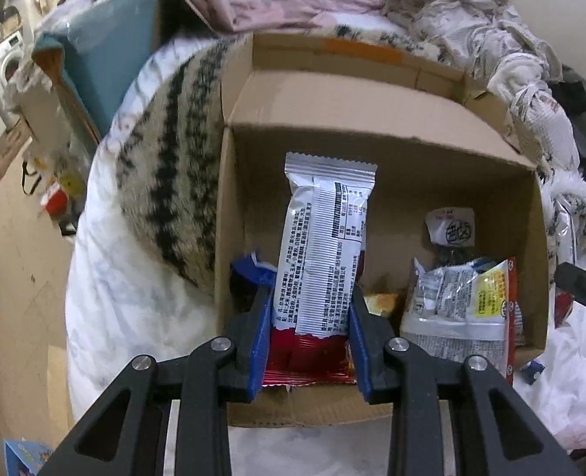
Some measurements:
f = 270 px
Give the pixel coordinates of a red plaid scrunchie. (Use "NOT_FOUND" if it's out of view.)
NOT_FOUND

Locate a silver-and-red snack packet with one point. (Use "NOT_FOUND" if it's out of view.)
(328, 243)

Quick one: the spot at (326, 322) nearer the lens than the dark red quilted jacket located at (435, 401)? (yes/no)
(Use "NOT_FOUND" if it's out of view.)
NOT_FOUND

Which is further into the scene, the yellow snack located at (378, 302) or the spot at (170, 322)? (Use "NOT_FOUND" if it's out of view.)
the spot at (170, 322)

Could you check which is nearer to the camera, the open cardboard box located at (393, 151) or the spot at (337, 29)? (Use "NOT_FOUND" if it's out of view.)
the open cardboard box located at (393, 151)

